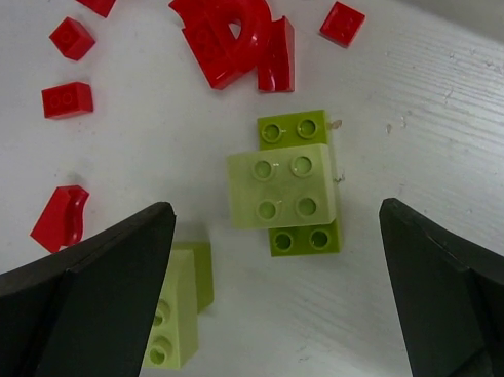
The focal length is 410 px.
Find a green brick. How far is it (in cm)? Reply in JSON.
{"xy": [280, 186], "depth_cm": 16.0}
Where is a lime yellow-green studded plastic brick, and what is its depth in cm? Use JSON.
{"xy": [172, 343], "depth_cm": 17.1}
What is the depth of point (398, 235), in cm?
12.5
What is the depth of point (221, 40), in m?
0.184
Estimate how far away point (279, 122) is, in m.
0.180
